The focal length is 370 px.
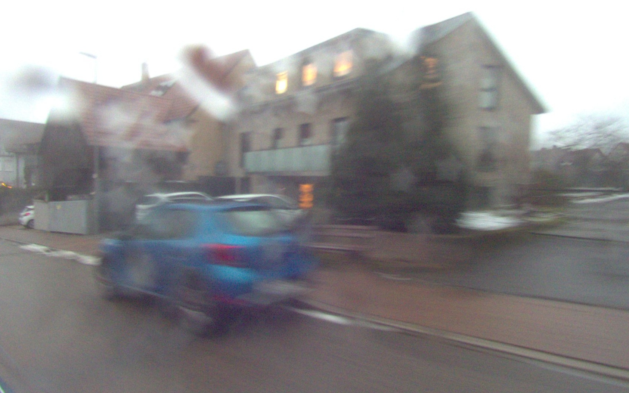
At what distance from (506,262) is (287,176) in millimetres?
10997

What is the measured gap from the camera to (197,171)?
21.6 m

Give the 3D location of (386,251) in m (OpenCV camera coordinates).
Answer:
(1.58, 1.18, 8.29)

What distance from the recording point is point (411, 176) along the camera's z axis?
25.0 ft

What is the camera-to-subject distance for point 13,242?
16.7m

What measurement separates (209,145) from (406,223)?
16.9m

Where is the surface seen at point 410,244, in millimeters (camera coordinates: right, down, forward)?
(2002, 973, 7890)

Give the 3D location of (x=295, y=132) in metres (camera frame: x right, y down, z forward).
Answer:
(-0.99, -3.17, 19.12)

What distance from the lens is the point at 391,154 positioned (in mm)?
7925

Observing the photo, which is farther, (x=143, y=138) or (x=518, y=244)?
(x=143, y=138)

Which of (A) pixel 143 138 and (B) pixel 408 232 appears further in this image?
(A) pixel 143 138

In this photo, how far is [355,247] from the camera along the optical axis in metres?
7.84

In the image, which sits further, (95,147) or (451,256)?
(95,147)

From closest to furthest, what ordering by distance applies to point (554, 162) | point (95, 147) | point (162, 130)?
point (554, 162) < point (95, 147) < point (162, 130)

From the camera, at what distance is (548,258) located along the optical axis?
718cm

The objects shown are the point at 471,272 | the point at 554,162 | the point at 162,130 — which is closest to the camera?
the point at 471,272

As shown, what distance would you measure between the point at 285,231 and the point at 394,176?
11.8 feet

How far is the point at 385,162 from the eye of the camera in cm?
829

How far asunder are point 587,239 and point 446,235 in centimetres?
309

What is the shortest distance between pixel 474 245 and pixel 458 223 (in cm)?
53

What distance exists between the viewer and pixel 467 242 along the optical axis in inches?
290

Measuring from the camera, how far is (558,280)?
599cm

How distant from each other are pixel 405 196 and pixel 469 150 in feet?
4.83
